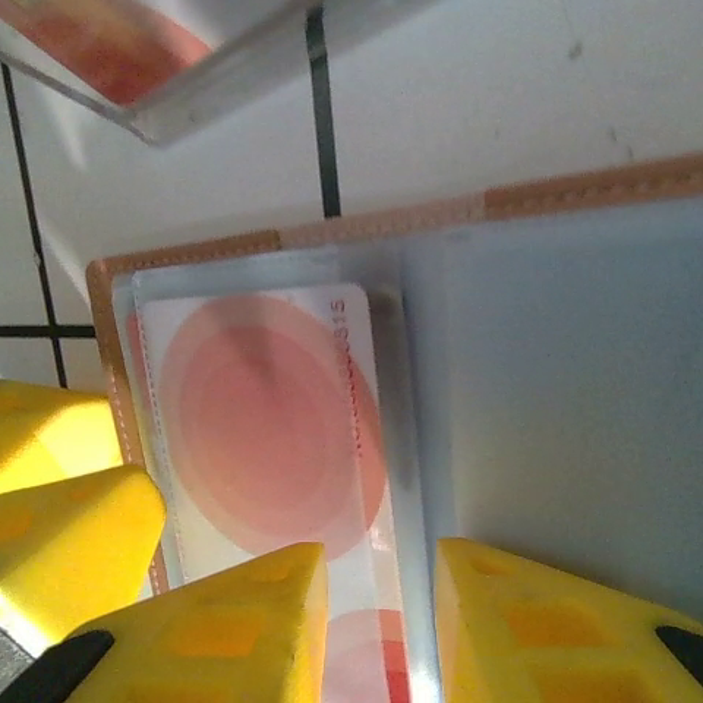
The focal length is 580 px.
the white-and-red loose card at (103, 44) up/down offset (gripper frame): 3.0 in up.
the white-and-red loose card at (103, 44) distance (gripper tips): 4.1 in.
